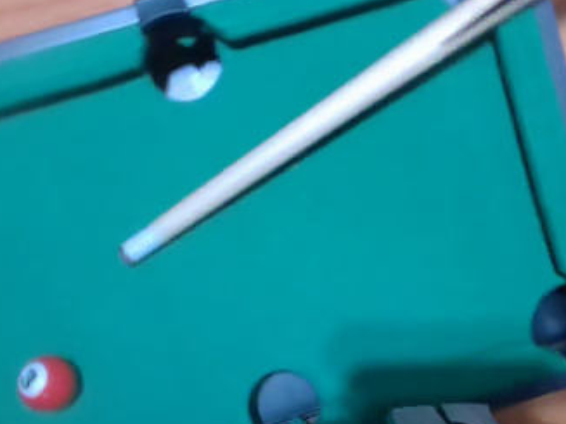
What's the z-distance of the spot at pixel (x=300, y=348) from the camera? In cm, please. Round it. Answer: 38 cm
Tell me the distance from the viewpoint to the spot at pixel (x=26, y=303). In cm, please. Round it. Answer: 38 cm
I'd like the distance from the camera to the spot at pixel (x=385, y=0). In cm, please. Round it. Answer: 38 cm
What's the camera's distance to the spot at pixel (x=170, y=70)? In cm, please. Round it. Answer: 39 cm
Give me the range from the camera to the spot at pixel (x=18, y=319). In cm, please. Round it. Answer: 38 cm
